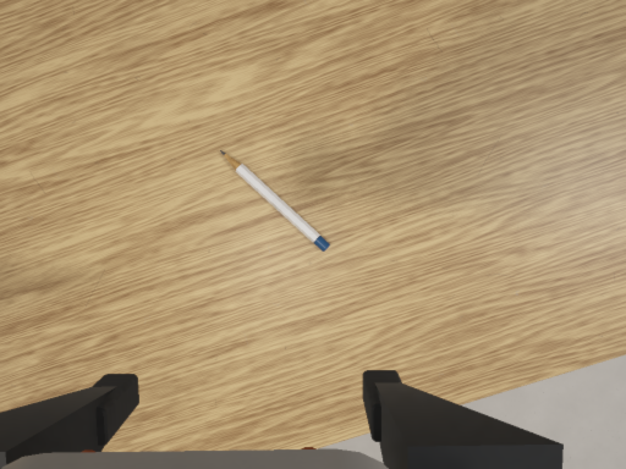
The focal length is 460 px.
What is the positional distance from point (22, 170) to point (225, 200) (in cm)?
17.5

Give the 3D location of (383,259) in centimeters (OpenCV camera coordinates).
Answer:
(5.9, 2.1, 38.7)

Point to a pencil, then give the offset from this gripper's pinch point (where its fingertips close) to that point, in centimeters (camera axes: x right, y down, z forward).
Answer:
(278,203), offset (-1.1, -6.8, 25.0)

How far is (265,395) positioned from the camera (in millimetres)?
400

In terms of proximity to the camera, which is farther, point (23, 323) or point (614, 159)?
point (23, 323)

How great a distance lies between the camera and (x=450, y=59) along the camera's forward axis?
0.372 metres

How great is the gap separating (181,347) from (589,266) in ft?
1.141

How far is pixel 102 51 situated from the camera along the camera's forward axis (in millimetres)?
384

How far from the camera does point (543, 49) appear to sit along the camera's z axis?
369mm

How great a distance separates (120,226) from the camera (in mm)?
394

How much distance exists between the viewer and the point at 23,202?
396 mm

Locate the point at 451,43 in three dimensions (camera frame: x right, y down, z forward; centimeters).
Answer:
(11.1, -15.3, 37.1)

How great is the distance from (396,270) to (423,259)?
0.024 meters

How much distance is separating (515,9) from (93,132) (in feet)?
1.170

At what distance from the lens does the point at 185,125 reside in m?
0.385

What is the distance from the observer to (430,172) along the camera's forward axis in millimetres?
380

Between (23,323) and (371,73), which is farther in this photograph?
(23,323)
